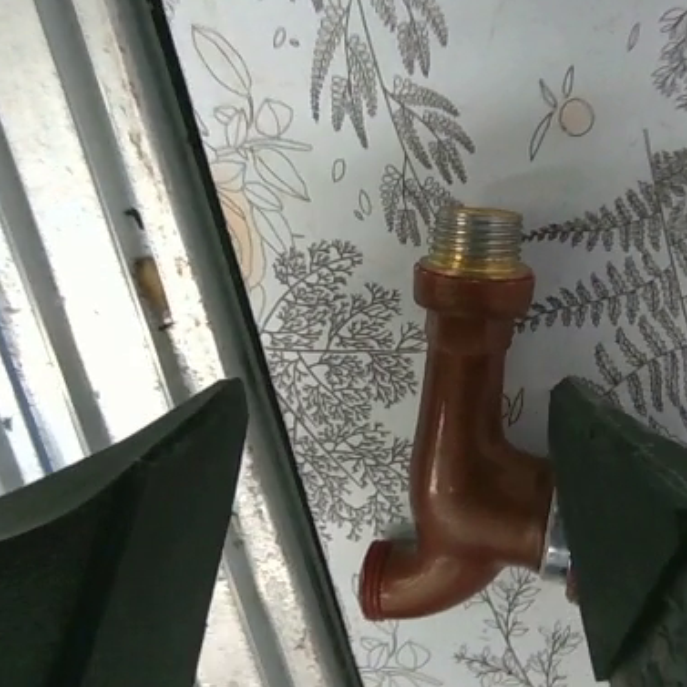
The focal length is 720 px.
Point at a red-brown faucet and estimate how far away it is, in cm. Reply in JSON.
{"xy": [478, 492], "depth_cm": 16.3}
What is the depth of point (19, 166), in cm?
18.6
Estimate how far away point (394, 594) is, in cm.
17.7
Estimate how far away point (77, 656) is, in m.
0.072
